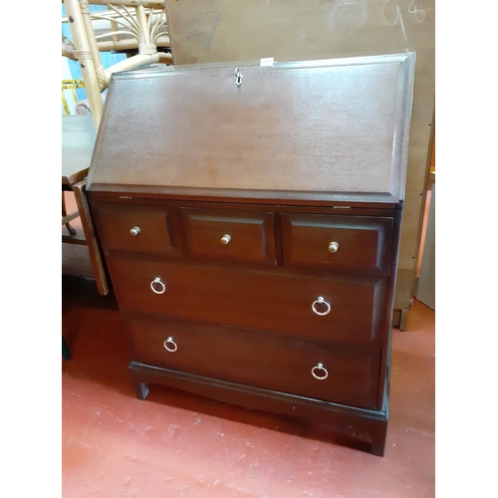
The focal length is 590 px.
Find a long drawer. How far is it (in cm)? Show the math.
Location: (255, 297)
Edges: (114, 279), (382, 315)
Size in pixels = √((382 - 114)² + (315 - 279)²) = 270 px
Real size ≈ 73.9 cm
Depth = focal length × real size / size in pixels = 590 × 73.9 / 270 = 161.5 cm
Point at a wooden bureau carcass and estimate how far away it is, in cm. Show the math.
Location: (257, 229)
Edges: (233, 65), (290, 414)
Size in pixels = √((290 - 233)² + (414 - 65)²) = 354 px
Real size ≈ 93.1 cm
Depth = focal length × real size / size in pixels = 590 × 93.1 / 354 = 155.2 cm
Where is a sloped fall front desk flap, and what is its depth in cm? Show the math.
Location: (260, 130)
Edges: (99, 136), (409, 119)
Size in pixels = √((409 - 99)² + (136 - 119)²) = 310 px
Real size ≈ 78.8 cm
Depth = focal length × real size / size in pixels = 590 × 78.8 / 310 = 150.0 cm
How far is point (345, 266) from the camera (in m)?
1.455
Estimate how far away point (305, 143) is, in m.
1.447
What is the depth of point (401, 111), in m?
1.405
